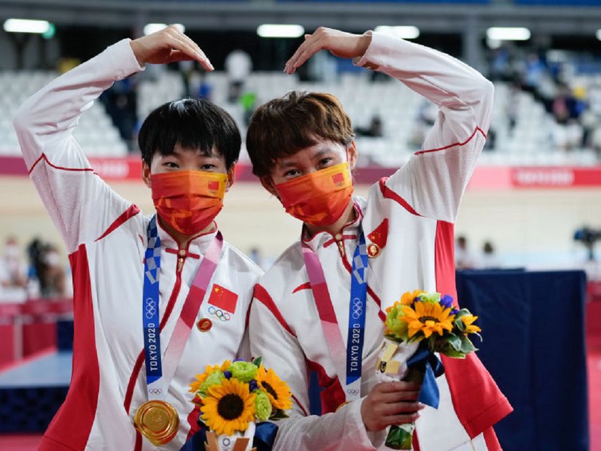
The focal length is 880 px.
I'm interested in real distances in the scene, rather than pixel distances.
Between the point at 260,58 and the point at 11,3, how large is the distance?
6603 mm

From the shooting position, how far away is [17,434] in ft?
23.5

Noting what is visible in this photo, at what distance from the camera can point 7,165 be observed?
15.1m

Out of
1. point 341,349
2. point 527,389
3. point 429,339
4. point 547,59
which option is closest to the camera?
point 429,339

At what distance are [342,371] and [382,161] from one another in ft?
49.2

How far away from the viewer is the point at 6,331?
11.5 meters

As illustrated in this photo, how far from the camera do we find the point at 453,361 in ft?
7.53

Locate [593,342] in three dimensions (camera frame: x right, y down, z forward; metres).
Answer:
(4.69, 1.87, 14.15)

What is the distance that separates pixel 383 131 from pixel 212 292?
57.6ft

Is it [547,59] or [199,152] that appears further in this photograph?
[547,59]

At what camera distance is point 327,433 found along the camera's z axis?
209 centimetres

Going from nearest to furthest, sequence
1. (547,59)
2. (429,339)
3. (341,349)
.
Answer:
(429,339)
(341,349)
(547,59)

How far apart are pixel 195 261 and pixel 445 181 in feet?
2.39

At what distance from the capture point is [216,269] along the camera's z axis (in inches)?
97.0

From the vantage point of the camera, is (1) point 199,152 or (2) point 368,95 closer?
(1) point 199,152

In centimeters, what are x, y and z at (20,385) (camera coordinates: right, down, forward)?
(-226, 129, 712)

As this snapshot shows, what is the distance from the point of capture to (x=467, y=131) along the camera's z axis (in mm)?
2328

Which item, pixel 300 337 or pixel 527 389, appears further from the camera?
pixel 527 389

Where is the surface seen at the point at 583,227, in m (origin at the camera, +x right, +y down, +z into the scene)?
(5.97, 0.04, 18.64)

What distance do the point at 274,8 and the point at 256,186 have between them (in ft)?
19.9

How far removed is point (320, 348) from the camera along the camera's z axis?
2285 mm

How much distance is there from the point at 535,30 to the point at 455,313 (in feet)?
74.0

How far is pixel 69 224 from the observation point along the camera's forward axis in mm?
2506
